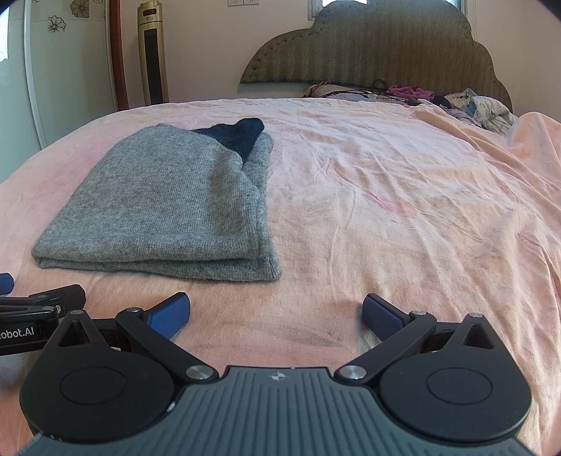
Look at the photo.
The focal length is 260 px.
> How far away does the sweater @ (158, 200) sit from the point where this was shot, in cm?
Somewhere near 19.0 centimetres.
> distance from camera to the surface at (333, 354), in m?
About 0.120 metres.
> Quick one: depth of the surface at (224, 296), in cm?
15.0 centimetres or so.
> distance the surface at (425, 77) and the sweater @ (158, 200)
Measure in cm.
Best guess: 175.2 centimetres.
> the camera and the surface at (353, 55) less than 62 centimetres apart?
no
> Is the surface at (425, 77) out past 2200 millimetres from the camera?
no
